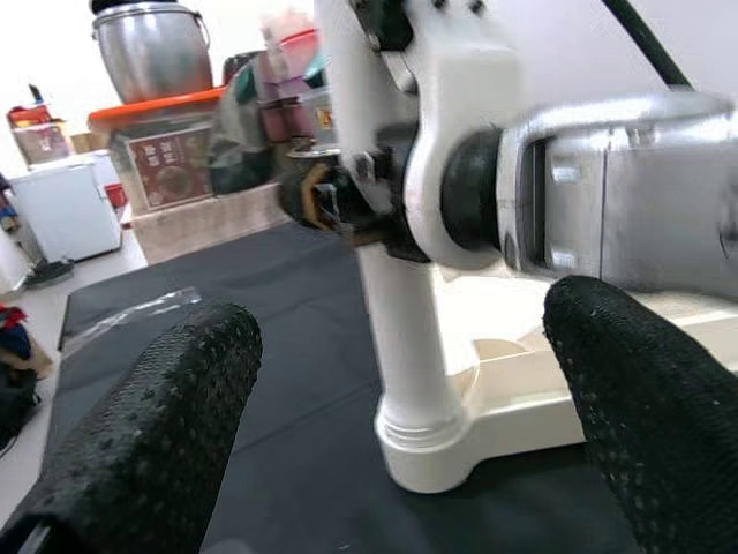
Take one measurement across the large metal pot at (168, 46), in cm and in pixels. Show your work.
Physical span ≈ 26.6 cm
Edges: (103, 58), (209, 40)
Span in pixels = sqrt((209 - 103)^2 + (58 - 40)^2) = 108 px
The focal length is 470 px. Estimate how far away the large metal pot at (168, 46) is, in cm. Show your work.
Depth = focal length * physical span / span in pixels = 470 * 26.6 / 108 = 115.8 cm
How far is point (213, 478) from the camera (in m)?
0.075
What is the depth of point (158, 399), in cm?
6.5
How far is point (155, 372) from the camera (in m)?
0.069
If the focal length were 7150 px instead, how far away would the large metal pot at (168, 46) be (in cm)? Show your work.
Depth = focal length * physical span / span in pixels = 7150 * 26.6 / 108 = 1761.0 cm
